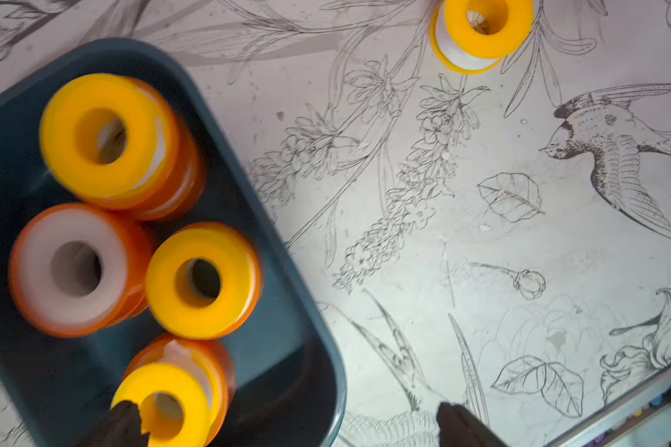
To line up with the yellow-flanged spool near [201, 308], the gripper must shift left.
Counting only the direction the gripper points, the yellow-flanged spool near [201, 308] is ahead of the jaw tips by 100 mm.
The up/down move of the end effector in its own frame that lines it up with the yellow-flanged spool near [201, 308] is 47 mm down.
